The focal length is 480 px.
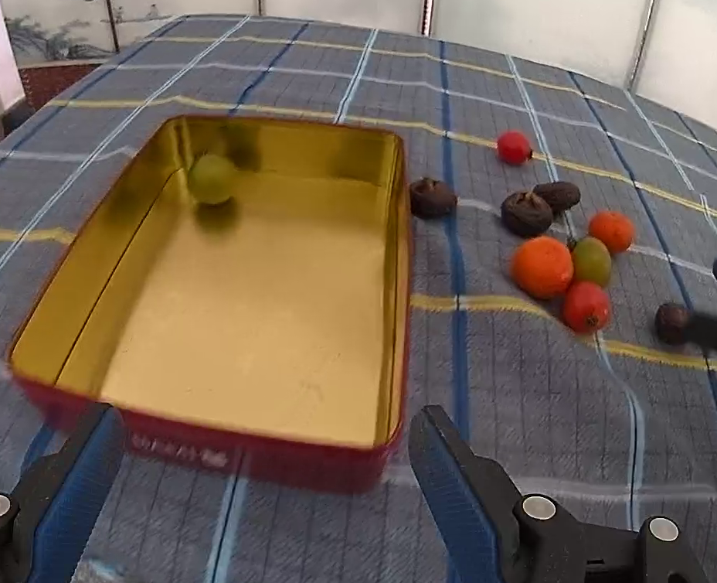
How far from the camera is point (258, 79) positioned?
1.604ft

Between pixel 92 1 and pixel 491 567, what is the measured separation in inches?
64.29

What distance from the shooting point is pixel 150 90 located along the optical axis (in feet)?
1.515

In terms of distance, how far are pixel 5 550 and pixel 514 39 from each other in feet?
3.658

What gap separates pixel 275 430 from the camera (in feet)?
0.725

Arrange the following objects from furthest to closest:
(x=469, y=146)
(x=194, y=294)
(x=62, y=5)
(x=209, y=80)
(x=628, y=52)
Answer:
(x=62, y=5) > (x=628, y=52) > (x=209, y=80) > (x=469, y=146) > (x=194, y=294)

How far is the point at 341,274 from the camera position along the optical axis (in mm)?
295

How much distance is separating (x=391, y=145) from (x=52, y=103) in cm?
40.7

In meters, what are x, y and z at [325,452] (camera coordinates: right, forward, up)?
(-0.011, 0.172, -0.060)

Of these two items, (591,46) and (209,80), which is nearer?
(209,80)

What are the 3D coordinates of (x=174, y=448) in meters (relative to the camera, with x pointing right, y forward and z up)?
(-0.076, 0.184, -0.068)

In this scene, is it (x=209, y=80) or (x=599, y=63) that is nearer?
(x=209, y=80)

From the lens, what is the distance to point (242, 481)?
20.2 centimetres

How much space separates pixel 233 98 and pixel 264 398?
1.131 ft

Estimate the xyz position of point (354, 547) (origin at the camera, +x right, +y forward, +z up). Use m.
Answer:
(0.003, 0.187, -0.111)

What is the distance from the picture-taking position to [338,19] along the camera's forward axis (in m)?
1.027

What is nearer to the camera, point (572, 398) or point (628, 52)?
point (572, 398)

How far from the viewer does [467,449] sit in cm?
9.4

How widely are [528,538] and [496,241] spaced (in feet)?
0.932

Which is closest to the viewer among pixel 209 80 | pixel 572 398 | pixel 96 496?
pixel 96 496

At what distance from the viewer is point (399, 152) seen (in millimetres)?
312

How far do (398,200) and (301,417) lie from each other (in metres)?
0.145

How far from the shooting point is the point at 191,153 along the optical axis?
33.9 centimetres
